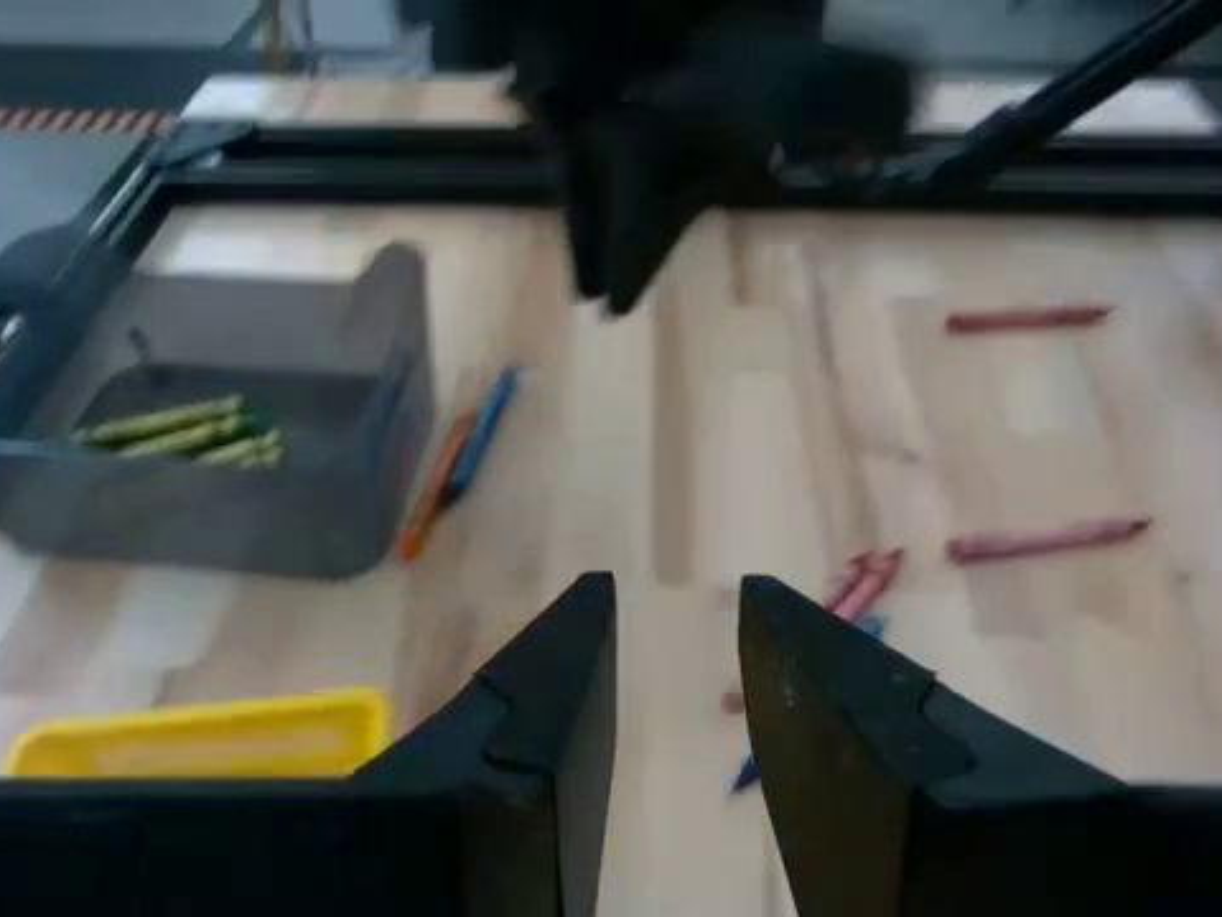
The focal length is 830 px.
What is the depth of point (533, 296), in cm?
47.1
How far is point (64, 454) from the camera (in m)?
0.289
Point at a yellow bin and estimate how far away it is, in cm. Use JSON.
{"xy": [288, 737], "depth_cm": 25.9}
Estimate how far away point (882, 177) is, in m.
0.506
